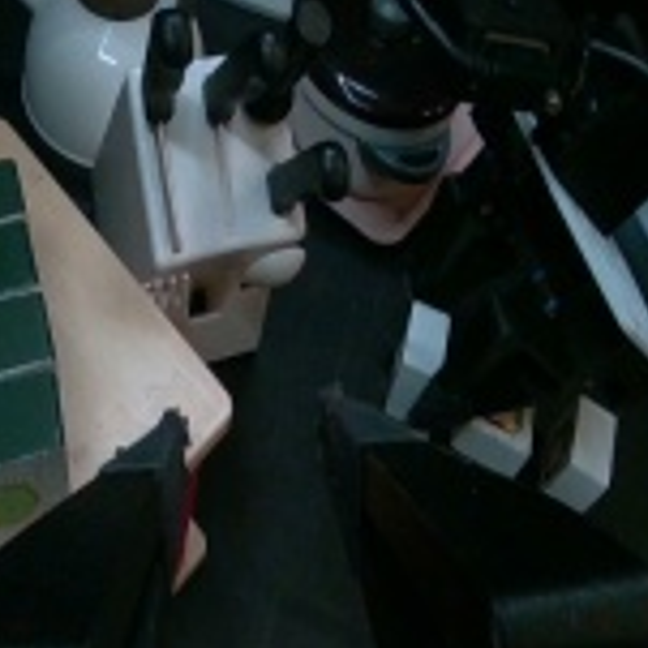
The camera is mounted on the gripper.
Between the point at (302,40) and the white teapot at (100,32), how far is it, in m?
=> It comes to 0.18 metres.
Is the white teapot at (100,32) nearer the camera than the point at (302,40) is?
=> Nope.
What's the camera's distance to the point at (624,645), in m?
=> Somewhere near 0.06 metres.
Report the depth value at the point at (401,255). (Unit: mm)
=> It's 482 millimetres away.
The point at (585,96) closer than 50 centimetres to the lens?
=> Yep.
